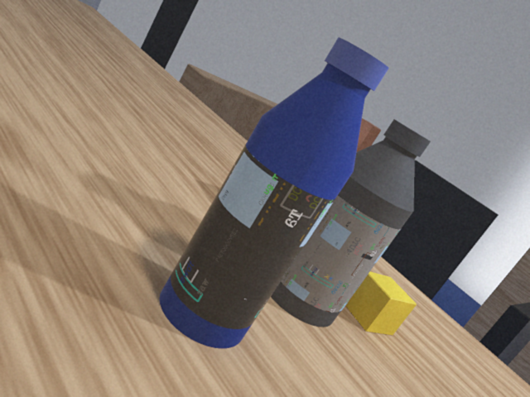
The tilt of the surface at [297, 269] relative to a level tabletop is 90°.
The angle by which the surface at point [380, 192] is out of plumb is 32°.
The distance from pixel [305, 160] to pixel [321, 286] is 5 in.
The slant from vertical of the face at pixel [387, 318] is 0°.
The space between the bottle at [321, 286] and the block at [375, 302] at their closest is 1 in.
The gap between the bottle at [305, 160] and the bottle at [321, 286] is 2 in.
